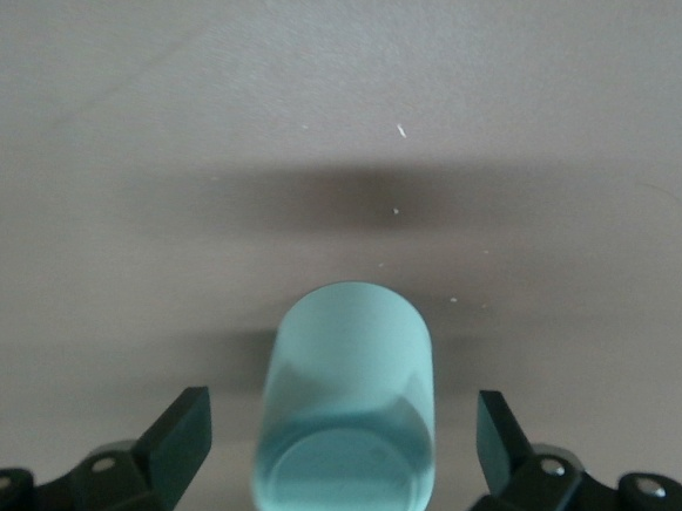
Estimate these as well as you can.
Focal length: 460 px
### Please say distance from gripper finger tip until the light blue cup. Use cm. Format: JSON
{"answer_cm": 3.4}

